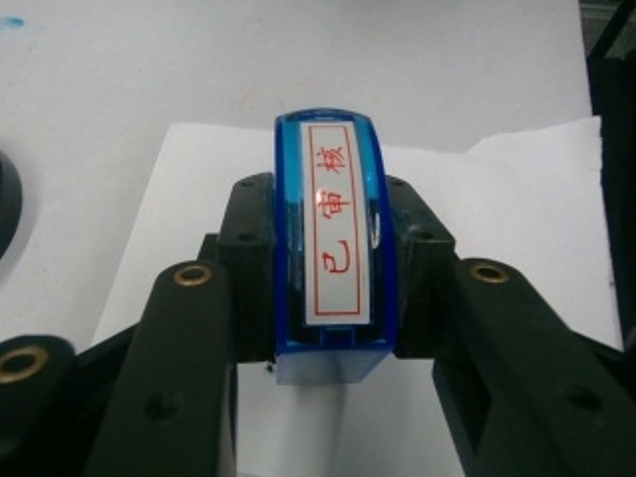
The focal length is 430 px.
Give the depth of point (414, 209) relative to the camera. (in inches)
around 3.8 inches
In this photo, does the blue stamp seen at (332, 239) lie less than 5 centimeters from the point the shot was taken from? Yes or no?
no
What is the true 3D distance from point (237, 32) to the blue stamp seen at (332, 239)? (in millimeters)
around 118 millimeters
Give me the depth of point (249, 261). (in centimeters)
around 8.1 centimeters
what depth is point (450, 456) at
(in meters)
around 0.110 meters
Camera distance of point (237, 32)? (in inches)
around 6.6 inches
